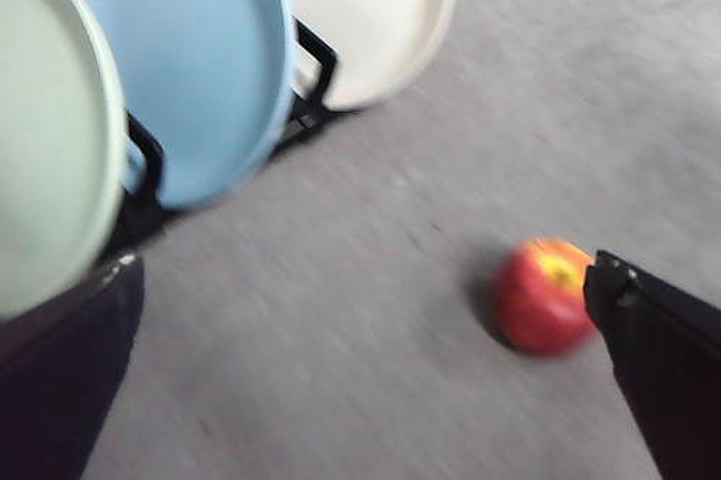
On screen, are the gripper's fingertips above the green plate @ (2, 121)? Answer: no
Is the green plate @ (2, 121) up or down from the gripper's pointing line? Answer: down
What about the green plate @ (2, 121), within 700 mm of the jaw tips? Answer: yes
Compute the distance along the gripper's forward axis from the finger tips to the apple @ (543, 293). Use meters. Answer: 0.242 m
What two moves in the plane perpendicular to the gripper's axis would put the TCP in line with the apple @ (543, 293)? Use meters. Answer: right by 0.110 m / down by 0.163 m
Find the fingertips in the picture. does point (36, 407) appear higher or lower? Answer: lower
